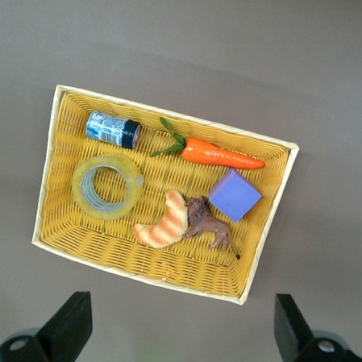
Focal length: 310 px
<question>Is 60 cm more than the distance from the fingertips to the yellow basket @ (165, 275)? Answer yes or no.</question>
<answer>Yes.</answer>
